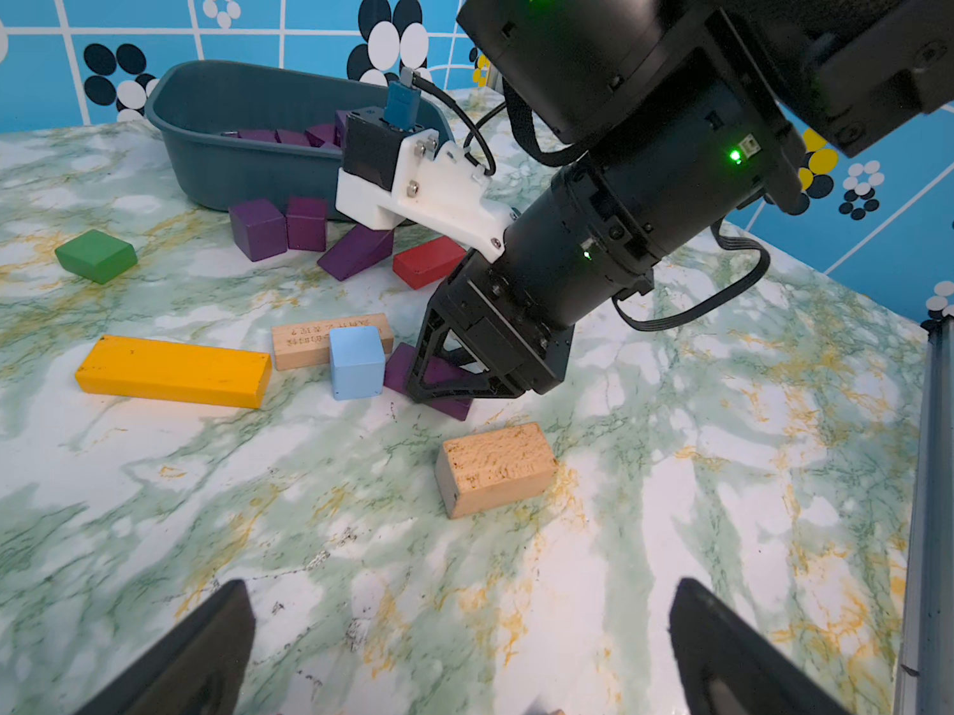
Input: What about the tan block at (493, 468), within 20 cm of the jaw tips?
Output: Yep.
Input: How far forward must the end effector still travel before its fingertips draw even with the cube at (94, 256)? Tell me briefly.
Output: About 21.9 cm.
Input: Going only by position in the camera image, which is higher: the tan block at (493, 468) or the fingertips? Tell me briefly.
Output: The tan block at (493, 468) is higher in the camera image.
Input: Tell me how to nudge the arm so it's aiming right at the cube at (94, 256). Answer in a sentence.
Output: That's 23.7 cm to the left and 1.7 cm up.
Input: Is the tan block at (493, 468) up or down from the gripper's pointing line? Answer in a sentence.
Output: To aim directly at the tan block at (493, 468), the end effector must shift, in its own frame, down.
